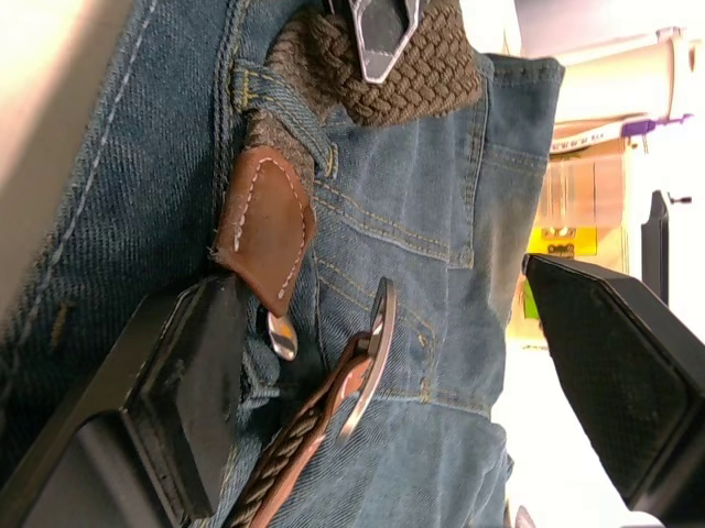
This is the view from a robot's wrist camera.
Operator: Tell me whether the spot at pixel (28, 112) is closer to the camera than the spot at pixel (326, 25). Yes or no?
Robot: yes
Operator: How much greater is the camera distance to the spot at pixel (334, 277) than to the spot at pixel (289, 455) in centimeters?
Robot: 5.2 centimeters
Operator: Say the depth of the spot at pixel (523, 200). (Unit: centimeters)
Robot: 31.3 centimeters
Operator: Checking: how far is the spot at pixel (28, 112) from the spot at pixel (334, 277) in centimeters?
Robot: 9.2 centimeters
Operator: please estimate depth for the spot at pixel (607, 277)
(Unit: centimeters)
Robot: 7.5 centimeters
